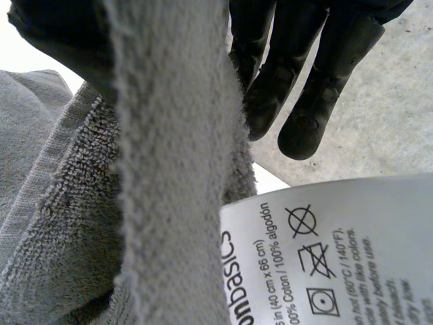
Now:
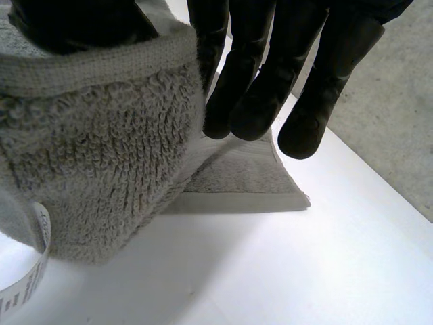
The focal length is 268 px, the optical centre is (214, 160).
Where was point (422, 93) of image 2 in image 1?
[382, 155]
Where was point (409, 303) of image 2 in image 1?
out of view
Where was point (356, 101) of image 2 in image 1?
[325, 168]
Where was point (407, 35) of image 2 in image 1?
[354, 107]
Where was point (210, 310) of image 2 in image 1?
out of view
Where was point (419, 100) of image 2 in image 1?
[380, 161]
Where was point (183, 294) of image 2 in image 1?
out of view
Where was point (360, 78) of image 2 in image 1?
[324, 148]
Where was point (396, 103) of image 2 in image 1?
[361, 167]
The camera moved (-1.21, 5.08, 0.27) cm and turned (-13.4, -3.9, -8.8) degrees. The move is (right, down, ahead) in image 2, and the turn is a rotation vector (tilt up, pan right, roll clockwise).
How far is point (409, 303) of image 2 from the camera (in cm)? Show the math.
Same point in image 1: out of view, so can't triangulate
Estimated depth ~ 30.4 cm
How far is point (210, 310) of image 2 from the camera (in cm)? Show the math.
Same point in image 1: out of view, so can't triangulate
Estimated depth ~ 17.6 cm
